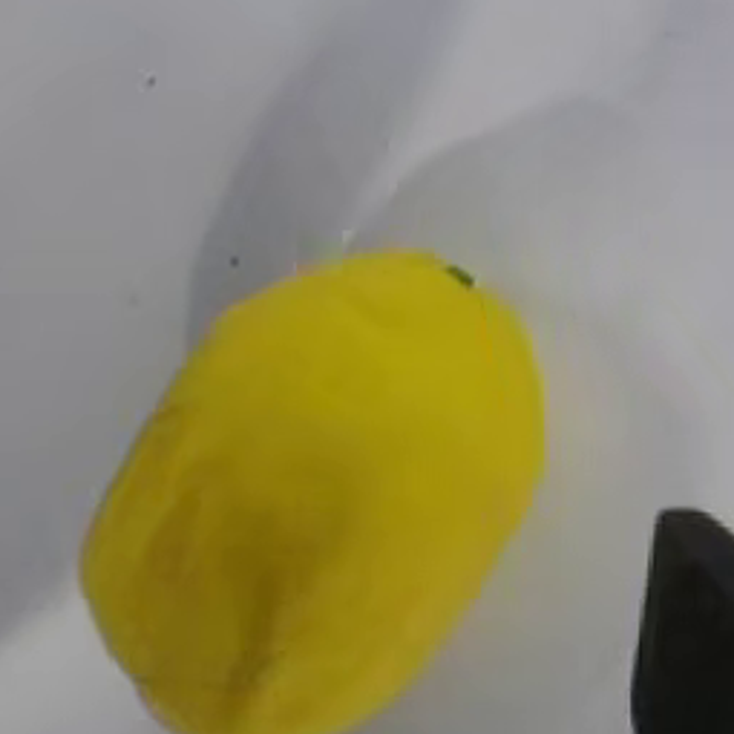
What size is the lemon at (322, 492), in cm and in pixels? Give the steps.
Actual size ≈ 6.7 cm
Opposite edges: (168, 724), (465, 278)
Size in the image = √((465 - 168)² + (724 - 278)²) = 536 px
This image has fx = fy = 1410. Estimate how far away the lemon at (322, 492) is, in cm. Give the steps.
Depth = focal length × actual size / size in the image = 1410 × 6.7 / 536 = 17.6 cm
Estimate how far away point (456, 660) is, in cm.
20.0
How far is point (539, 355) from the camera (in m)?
0.20
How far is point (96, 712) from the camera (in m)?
0.22
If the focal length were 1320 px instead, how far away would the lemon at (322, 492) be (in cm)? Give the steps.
Depth = focal length × actual size / size in the image = 1320 × 6.7 / 536 = 16.5 cm
